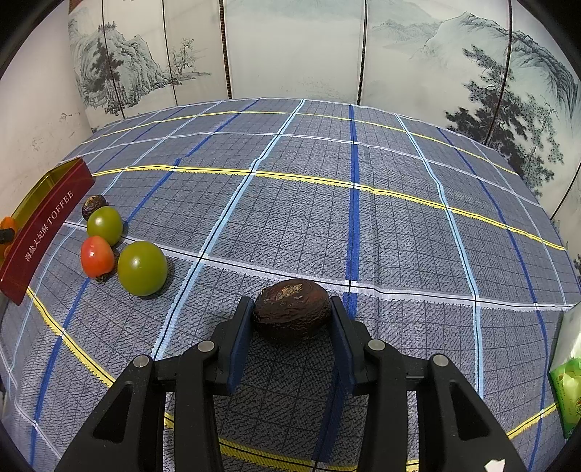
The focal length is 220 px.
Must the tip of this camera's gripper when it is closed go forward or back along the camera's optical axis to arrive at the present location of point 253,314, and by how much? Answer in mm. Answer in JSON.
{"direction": "back", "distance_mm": 24}

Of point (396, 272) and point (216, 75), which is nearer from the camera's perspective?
point (396, 272)

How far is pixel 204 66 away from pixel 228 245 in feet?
3.244

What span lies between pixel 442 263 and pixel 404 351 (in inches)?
3.23

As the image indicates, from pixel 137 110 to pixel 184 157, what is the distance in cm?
133.8

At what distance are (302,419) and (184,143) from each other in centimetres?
35.8

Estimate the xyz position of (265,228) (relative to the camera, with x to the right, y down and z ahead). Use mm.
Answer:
(-17, -13, 170)

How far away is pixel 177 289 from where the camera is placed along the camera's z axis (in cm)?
13.7

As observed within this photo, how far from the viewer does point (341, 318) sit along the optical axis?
93 millimetres

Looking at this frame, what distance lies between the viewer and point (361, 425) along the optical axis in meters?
0.082

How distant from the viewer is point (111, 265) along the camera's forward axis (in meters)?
0.136

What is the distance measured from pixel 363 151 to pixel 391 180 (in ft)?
0.218

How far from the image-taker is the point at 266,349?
0.113 metres

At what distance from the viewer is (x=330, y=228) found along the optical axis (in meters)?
0.170

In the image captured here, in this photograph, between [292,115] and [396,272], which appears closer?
[396,272]

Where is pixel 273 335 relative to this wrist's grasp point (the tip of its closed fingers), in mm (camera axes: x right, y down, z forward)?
(-8, 6, -29)

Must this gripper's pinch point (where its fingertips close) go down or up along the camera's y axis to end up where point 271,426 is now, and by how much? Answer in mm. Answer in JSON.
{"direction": "down", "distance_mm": 54}

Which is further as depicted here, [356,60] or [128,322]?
[356,60]

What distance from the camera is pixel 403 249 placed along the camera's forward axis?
15.4cm

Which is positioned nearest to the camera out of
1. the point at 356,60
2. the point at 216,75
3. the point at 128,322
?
the point at 128,322

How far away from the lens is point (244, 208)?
18.6 cm

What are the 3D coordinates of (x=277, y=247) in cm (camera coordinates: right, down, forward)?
(-0.7, 0.1, 15.8)

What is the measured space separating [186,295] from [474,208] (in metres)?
0.300

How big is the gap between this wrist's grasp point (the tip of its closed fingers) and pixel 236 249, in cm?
5.8

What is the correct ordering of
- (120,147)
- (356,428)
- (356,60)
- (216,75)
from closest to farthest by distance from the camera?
(356,428) → (120,147) → (356,60) → (216,75)

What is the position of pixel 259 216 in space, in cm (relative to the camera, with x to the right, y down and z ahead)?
(-2.3, -2.4, 17.9)

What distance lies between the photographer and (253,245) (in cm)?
16.0
